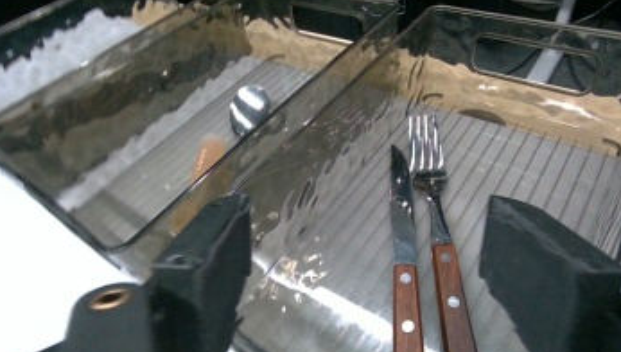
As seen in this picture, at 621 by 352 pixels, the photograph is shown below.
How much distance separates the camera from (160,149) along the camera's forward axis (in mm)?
339

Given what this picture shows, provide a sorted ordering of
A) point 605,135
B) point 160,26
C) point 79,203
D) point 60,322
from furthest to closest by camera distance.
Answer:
point 160,26
point 79,203
point 605,135
point 60,322

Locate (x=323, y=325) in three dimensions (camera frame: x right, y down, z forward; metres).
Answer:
(0.007, 0.081, 0.207)

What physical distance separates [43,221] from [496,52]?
162.1 centimetres

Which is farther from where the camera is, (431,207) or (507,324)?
(431,207)

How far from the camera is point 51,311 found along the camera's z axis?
244 millimetres

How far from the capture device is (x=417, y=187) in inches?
10.24

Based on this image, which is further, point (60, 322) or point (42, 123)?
point (42, 123)

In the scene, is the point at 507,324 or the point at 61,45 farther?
the point at 61,45

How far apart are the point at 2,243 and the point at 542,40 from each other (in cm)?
40.6

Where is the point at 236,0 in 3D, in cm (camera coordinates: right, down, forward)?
(-6.7, -15.9, 36.4)

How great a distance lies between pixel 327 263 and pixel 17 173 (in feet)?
0.60

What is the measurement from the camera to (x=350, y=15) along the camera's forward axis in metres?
0.33

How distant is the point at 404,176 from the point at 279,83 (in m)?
0.18

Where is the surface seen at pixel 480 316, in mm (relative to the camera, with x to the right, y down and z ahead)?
(89, 74, 196)

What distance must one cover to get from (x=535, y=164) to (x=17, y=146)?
359mm

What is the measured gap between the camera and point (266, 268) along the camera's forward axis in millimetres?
233

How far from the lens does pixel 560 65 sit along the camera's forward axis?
1.39 meters

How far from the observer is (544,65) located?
54.44 inches

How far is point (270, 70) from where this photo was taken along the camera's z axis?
402 mm

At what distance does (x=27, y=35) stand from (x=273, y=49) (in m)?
0.24

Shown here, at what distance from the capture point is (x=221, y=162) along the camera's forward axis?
0.657 ft

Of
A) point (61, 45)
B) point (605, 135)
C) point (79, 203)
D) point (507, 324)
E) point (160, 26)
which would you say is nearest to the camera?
point (507, 324)
